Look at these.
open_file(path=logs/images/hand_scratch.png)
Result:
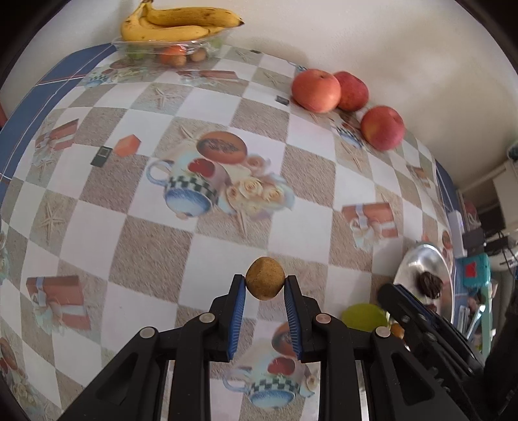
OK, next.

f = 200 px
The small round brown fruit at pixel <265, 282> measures 2.3 centimetres across.
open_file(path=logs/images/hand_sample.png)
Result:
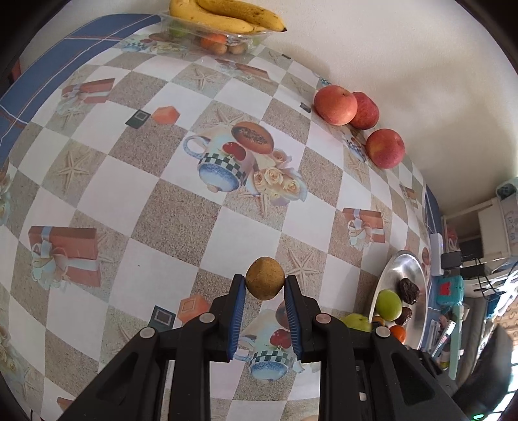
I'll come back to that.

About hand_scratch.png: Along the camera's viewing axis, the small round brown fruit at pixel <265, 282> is 11.2 centimetres out.
